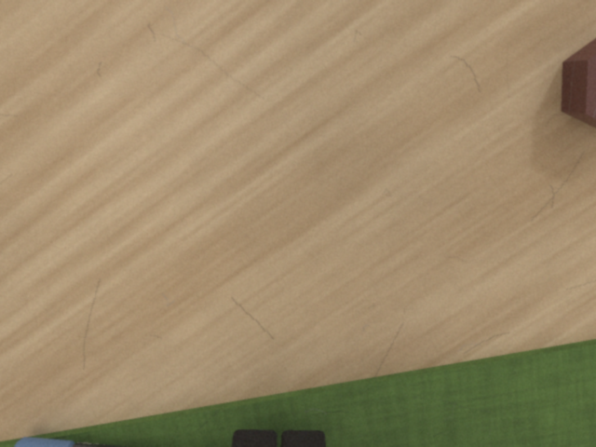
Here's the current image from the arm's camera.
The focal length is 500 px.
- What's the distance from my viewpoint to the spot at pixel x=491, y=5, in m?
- Approximately 0.108m.
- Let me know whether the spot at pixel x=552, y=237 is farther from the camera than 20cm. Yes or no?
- No.
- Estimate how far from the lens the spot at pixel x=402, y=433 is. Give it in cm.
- Approximately 13.6cm.
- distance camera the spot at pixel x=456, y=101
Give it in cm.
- Approximately 11.4cm.
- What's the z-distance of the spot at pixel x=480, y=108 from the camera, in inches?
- Approximately 4.5in.
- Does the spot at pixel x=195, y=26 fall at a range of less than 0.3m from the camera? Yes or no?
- Yes.
